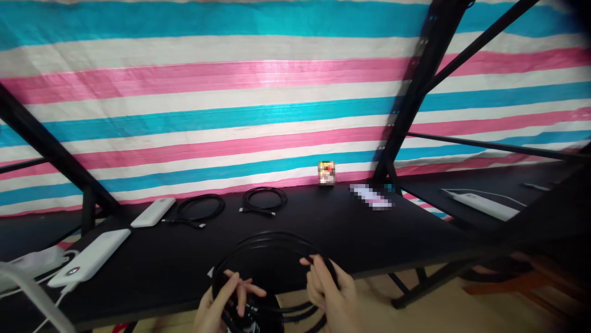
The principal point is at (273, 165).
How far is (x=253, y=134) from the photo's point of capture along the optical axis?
49.4 cm

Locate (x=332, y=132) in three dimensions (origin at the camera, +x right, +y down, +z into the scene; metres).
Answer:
(0.224, -0.168, 0.551)

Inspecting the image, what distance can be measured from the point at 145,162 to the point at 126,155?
0.06 m

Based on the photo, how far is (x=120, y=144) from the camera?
0.45 metres

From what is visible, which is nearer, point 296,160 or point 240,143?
point 240,143

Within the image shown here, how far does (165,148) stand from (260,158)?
0.32m

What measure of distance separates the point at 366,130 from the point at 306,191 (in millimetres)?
396

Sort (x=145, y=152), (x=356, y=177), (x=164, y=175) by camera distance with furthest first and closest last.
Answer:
(x=356, y=177) > (x=164, y=175) > (x=145, y=152)

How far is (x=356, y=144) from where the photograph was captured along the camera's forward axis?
1.933 ft

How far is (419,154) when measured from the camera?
0.63 metres

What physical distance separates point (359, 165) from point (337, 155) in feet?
0.39

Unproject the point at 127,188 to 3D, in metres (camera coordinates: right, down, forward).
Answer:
(-0.558, 0.110, 0.550)

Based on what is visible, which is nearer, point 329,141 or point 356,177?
point 329,141

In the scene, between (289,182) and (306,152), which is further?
(289,182)

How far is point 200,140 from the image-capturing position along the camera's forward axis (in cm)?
47.6

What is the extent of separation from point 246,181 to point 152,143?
364 mm

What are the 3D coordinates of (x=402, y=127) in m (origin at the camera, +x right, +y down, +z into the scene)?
(0.482, -0.190, 0.542)

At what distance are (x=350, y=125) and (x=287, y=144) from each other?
248 millimetres

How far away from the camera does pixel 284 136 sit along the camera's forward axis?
1.720 feet

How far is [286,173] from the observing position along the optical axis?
0.63m

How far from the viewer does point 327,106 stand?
1.569ft

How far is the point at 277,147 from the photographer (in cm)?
55.4

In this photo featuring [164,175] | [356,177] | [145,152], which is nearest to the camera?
[145,152]
